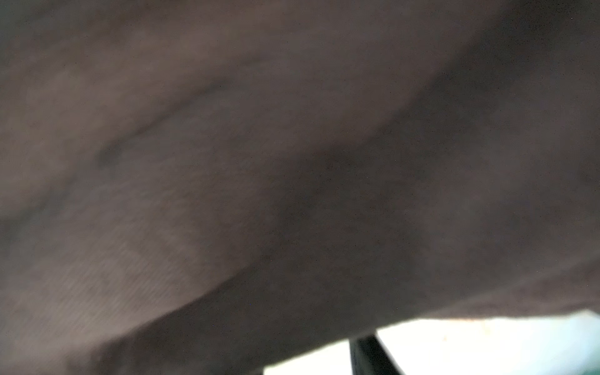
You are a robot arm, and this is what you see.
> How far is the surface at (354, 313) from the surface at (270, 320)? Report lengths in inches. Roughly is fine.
1 inch
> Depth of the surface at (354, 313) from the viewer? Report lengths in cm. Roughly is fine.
7 centimetres
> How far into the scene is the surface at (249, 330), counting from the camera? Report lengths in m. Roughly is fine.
0.07 metres
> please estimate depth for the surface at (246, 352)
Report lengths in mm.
68 millimetres
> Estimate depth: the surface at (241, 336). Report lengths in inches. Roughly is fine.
3 inches
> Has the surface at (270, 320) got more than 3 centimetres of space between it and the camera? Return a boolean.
True
